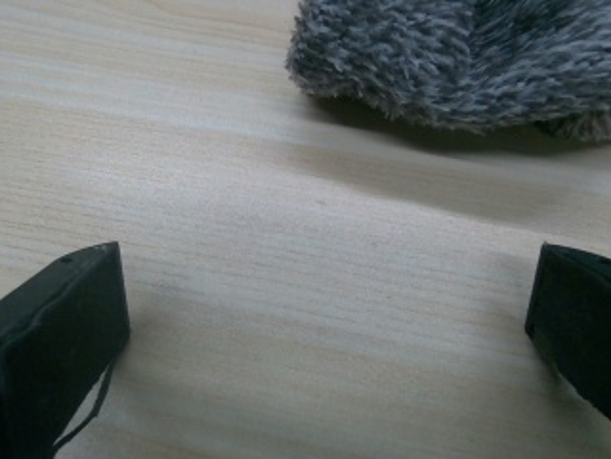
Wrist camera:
Q: Compute the depth of the grey fuzzy cloth at pixel [497, 58] in camera coordinates.
A: 4.3 inches
Q: I want to know how far the spot at [207, 21] is from the camera.
A: 5.8 inches
Q: what is distance of the spot at [69, 349] to the camera
A: 2.5 inches
Q: Which of the spot at [293, 167] and the spot at [140, 381] is at the greater distance from the camera?
A: the spot at [293, 167]
Q: Camera distance of the spot at [350, 270]?
A: 4.2 inches
Q: how far away is the spot at [350, 270] from the grey fuzzy cloth at pixel [497, 58]
A: 2.6 inches
Q: Which lies at a shorter distance from the camera: the spot at [348, 215] or the spot at [73, 308]?
A: the spot at [73, 308]
Q: Could you tell me how far apart the spot at [69, 349] and the spot at [348, 215] really are?
A: 2.9 inches
